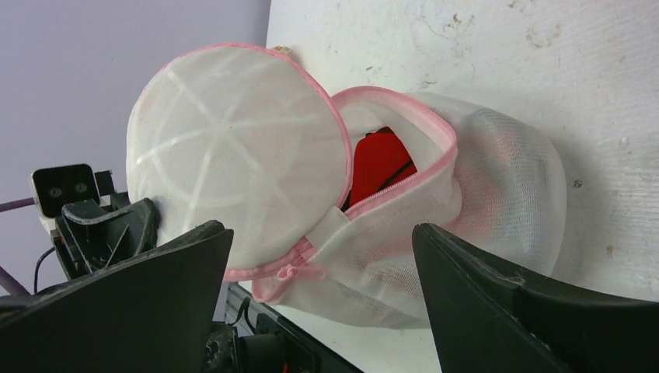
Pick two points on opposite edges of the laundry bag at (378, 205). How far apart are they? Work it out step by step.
Actual size ≈ 27.8 cm
Endpoints: (127, 139), (557, 253)
Size in the image = √((557 - 127)² + (253 - 139)²) = 445 px
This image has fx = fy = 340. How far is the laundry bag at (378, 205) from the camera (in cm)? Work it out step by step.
Distance from the camera = focal length · actual size / size in the image = 340 · 27.8 / 445 = 21.2 cm
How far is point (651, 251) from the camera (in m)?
0.177
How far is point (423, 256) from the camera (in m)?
0.135
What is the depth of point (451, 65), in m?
0.308
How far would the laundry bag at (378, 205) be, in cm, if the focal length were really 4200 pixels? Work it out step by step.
Distance from the camera = focal length · actual size / size in the image = 4200 · 27.8 / 445 = 262.4 cm
